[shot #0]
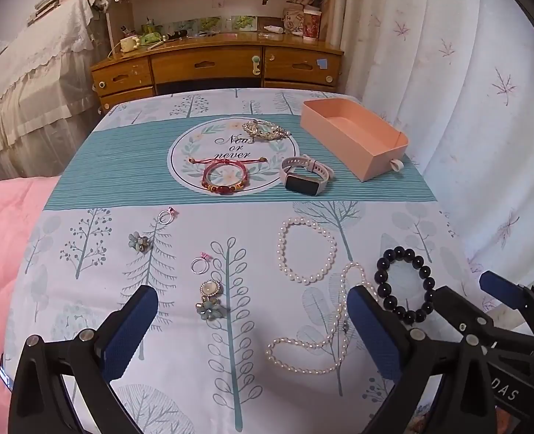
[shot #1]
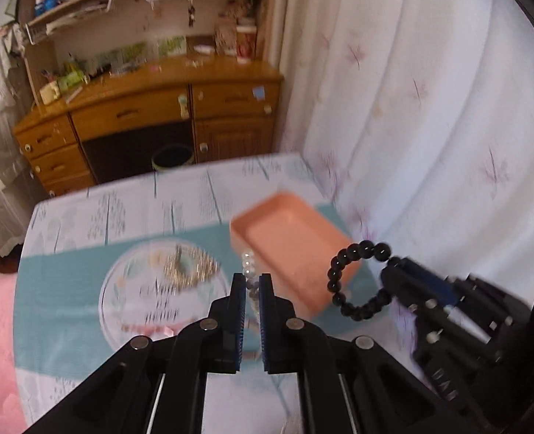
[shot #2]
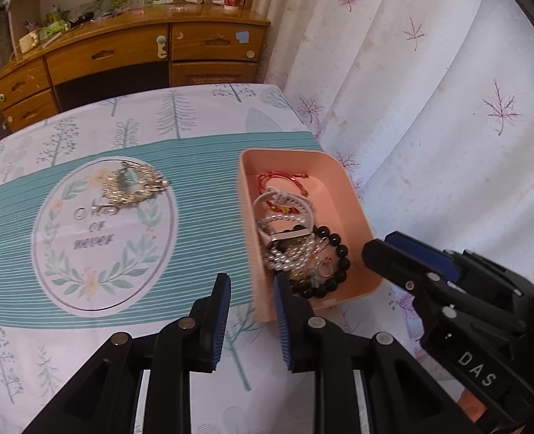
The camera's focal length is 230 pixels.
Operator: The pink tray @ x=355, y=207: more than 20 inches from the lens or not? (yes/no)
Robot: No
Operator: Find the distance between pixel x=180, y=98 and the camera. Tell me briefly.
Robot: It's 13.3 inches away.
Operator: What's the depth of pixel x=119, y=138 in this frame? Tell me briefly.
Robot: It's 10.5 inches away.
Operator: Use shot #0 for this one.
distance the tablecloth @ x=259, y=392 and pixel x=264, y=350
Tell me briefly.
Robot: About 1.5 inches.
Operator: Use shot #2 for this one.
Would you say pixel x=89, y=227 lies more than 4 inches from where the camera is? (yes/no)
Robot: Yes
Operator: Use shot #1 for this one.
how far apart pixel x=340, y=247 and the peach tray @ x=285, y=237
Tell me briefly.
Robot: Around 3.8 inches.
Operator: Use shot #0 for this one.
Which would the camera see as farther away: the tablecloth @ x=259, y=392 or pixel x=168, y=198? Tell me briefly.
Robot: Probably pixel x=168, y=198.
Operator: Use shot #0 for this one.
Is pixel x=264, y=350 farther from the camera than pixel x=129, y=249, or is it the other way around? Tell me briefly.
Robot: pixel x=129, y=249
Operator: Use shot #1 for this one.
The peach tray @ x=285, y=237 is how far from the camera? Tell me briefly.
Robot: It's about 15.0 inches away.
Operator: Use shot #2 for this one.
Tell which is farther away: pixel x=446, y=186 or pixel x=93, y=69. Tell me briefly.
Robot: Pixel x=93, y=69 sits farther back.
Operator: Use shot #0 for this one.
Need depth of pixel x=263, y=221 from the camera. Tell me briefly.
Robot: Looks like 10.0 inches.
